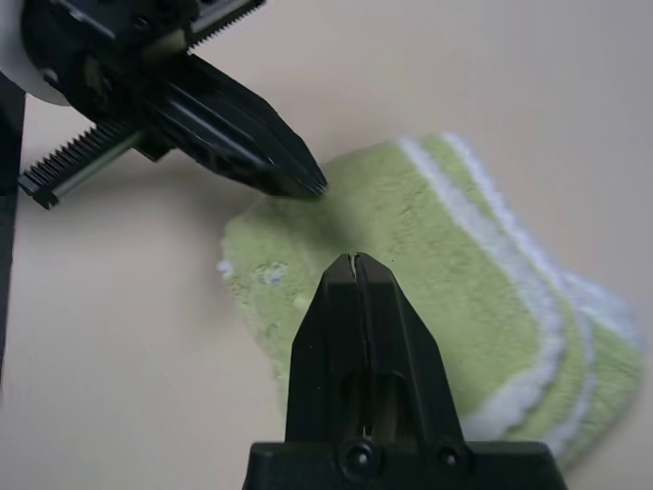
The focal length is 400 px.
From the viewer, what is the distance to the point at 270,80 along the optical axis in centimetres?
29.7

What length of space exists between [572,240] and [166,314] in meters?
0.219

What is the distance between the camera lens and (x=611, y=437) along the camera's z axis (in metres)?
0.167

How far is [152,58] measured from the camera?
0.508 ft

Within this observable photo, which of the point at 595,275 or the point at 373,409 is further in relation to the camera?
the point at 595,275

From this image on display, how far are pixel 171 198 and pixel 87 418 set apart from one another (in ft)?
0.431

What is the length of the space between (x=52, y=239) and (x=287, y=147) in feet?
0.585

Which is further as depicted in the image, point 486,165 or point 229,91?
point 486,165

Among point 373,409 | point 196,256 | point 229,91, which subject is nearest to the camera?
point 373,409

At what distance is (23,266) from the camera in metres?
0.238

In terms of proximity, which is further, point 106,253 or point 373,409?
point 106,253

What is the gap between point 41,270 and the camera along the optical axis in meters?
0.236

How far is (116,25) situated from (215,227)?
0.120 metres

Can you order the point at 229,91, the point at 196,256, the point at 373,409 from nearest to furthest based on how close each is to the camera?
the point at 373,409
the point at 229,91
the point at 196,256

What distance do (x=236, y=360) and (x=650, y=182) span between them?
9.41 inches

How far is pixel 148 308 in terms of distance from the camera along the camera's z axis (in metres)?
0.220

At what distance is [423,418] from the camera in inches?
3.03

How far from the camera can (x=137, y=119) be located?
0.170 m

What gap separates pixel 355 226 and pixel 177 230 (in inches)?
4.28

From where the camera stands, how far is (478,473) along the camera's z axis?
6.1 cm

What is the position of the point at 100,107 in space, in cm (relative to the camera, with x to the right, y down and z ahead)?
(-9.5, -5.9, 17.2)

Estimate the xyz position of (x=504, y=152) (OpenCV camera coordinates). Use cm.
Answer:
(11.0, -5.5, 24.0)

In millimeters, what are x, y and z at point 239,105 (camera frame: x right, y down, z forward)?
(-33, -57, 163)
